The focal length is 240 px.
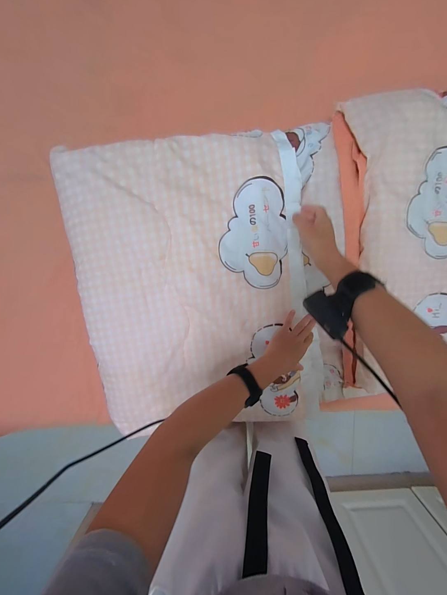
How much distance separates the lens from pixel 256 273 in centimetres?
51.7

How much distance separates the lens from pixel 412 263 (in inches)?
20.79

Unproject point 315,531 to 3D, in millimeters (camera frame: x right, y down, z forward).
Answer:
(148, 379, 367)

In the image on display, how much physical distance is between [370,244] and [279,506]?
53.8cm

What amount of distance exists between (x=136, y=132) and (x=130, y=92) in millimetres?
71

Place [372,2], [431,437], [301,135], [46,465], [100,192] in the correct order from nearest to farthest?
[431,437]
[100,192]
[301,135]
[372,2]
[46,465]

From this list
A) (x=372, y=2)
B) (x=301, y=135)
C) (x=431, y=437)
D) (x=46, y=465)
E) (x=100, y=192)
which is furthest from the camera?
(x=46, y=465)

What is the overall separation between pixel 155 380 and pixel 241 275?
310mm

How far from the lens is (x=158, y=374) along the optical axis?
1.787 feet

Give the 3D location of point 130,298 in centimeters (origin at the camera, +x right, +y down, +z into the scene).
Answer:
(-20.0, 0.5, 52.1)

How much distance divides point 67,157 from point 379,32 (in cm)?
78.2

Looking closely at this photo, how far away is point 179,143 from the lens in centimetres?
48.7

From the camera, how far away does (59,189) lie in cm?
50.0

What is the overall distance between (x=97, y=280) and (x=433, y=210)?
72.7 cm

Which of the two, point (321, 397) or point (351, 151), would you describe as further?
point (321, 397)

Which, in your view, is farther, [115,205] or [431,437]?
[115,205]

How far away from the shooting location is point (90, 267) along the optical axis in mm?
509

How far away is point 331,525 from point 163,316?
1.591 feet

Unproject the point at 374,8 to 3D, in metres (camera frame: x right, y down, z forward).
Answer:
(0.352, -0.674, 0.603)

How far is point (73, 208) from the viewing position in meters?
0.497

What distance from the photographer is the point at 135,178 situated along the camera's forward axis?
48.6 centimetres

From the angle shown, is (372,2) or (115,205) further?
(372,2)

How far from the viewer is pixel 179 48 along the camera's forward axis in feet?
1.672
